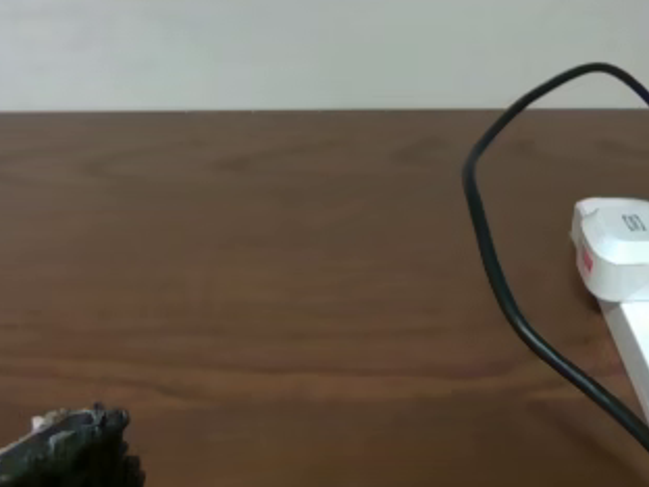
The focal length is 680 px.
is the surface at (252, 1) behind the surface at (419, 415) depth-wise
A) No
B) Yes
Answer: B
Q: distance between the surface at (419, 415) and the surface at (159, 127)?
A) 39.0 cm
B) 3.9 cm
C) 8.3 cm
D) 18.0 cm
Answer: A
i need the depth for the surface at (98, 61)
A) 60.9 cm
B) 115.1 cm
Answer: A
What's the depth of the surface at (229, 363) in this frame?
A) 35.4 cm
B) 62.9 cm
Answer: A
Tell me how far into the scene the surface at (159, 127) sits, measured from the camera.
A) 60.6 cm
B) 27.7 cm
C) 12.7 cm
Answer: A
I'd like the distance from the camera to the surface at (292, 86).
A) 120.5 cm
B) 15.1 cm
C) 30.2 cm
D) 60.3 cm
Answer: D
